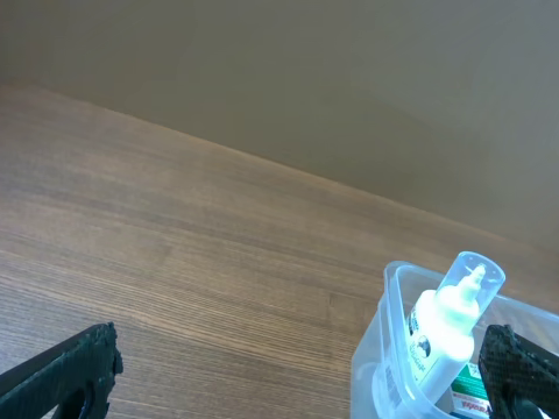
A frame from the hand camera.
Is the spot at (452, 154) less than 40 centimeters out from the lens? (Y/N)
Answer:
N
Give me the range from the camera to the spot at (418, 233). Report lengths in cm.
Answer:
About 55.2 centimeters.
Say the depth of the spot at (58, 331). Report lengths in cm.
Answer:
About 26.8 centimeters from the camera.
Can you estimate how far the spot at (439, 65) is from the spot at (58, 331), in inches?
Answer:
About 20.6 inches apart.
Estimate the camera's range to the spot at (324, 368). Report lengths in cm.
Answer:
About 30.3 centimeters from the camera.
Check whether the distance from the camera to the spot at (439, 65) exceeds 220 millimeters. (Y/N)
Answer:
Y
